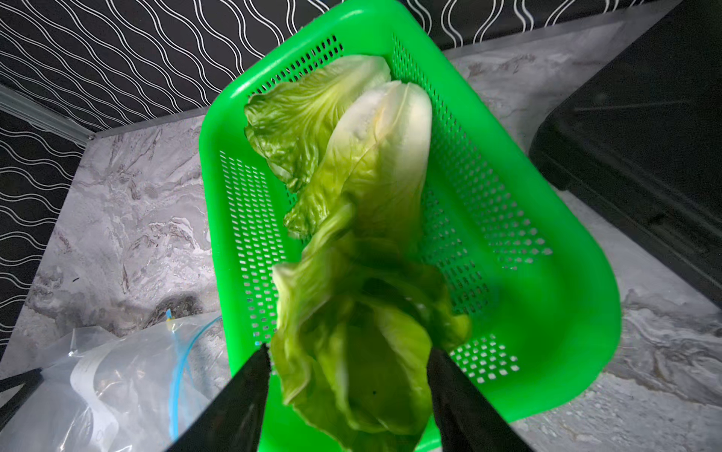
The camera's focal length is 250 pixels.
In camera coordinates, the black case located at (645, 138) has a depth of 18.5 centimetres.
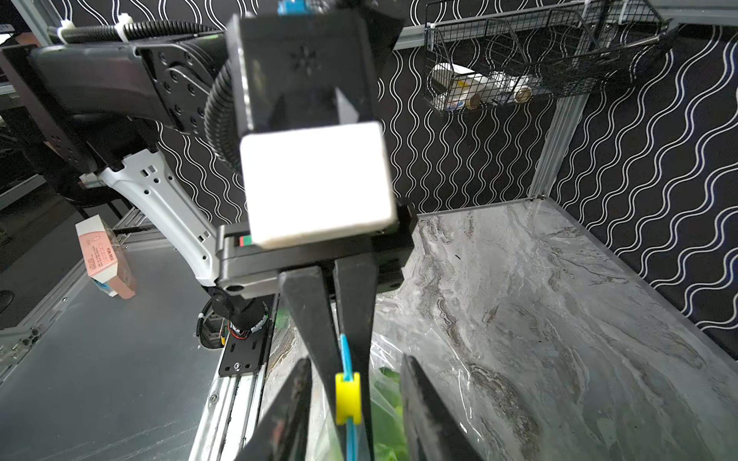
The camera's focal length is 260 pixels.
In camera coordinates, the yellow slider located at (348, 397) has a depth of 9.4 centimetres.
